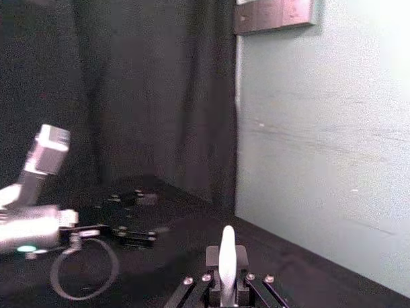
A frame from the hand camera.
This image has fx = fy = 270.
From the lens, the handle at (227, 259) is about 13.8 cm away.
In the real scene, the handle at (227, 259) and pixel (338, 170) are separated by 71.2 cm, point to point.
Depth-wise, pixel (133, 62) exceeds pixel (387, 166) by 14.2 cm.
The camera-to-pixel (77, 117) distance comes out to 75.8 cm.
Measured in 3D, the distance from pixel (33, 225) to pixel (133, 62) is 58.9 cm.
